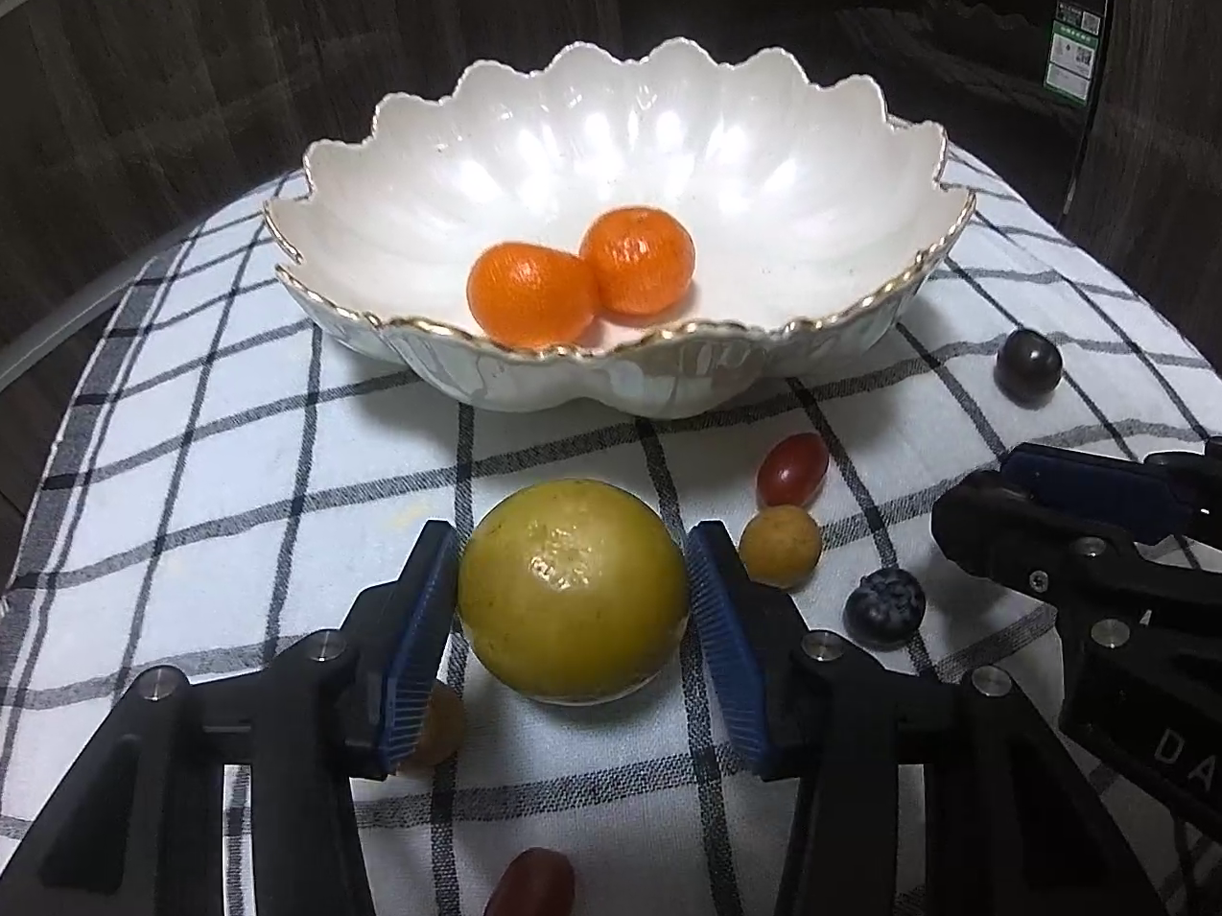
The cloth sits 20cm from the camera.
Looking through the camera, the white scalloped bowl is about 26cm away.
The image puts the blueberry at column 885, row 609 at a depth of 13cm.
The large yellow-green fruit has a width of 4cm.
